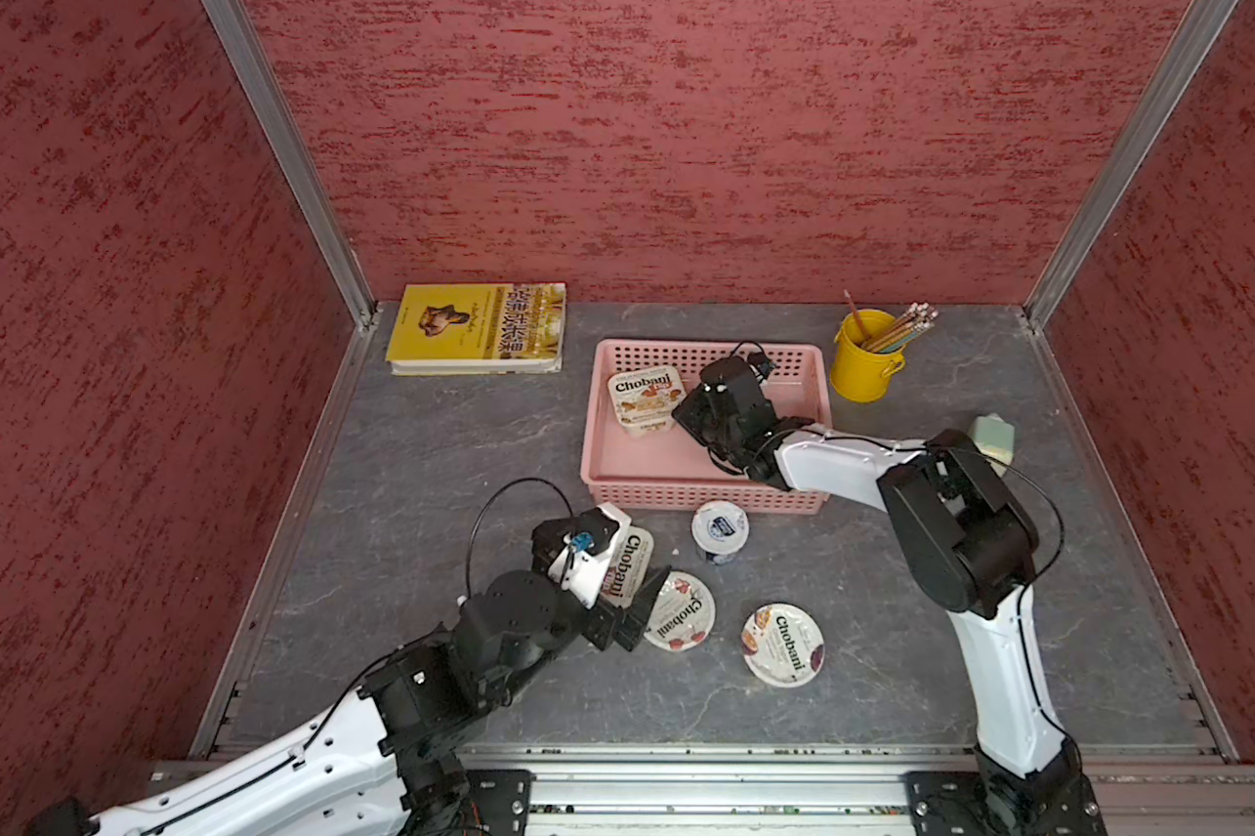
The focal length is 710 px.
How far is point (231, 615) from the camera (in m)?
0.91
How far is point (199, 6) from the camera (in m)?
0.84
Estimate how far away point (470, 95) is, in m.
0.96
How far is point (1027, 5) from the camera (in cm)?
87.2
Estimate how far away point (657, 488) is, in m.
0.94
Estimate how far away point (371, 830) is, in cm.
61.2
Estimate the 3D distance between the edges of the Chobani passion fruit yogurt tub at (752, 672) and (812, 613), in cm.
9.9
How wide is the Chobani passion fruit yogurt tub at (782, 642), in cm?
9.3
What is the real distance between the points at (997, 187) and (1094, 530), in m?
0.52
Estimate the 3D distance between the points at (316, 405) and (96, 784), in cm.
56.4
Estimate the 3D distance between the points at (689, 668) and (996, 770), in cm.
34.1
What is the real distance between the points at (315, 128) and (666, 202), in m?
0.51
